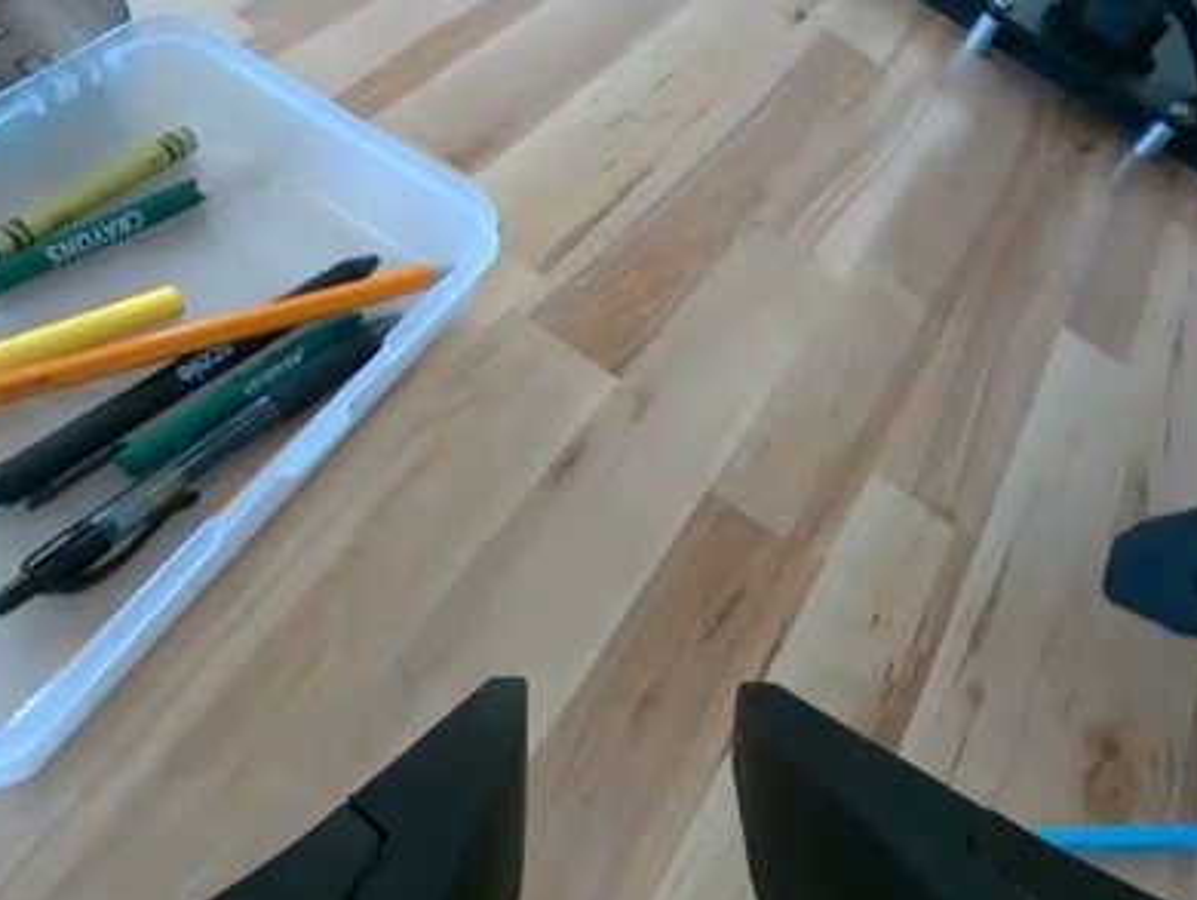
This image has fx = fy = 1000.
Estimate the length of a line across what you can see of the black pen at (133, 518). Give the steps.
Physical size ≈ 12.1 cm
Edges: (1, 613), (356, 359)
Size in the image = √((356 - 1)² + (613 - 359)²) = 437 px
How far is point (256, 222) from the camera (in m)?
0.325
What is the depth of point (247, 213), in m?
0.326
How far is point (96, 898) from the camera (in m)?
0.215
